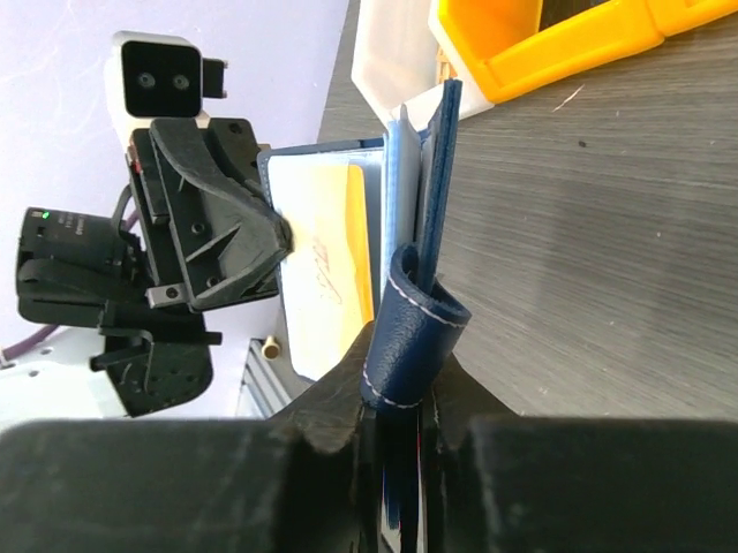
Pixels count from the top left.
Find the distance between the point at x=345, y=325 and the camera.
About 193 millimeters.

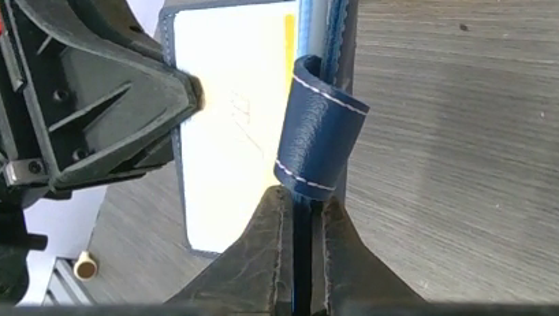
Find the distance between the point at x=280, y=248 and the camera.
About 103 millimeters.

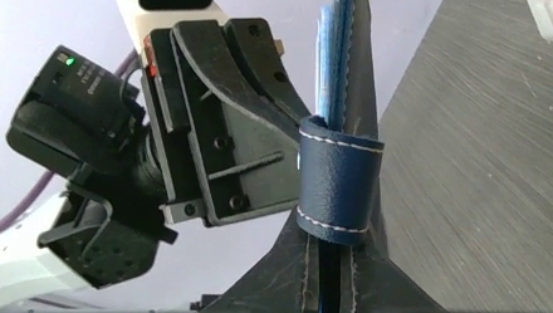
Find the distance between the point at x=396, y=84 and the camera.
About 728 millimeters.

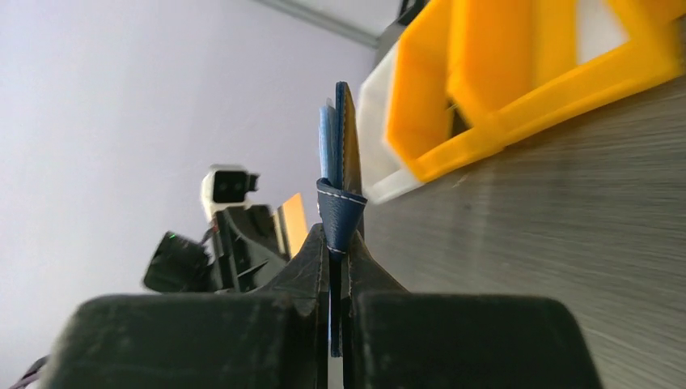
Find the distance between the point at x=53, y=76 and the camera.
About 660 millimeters.

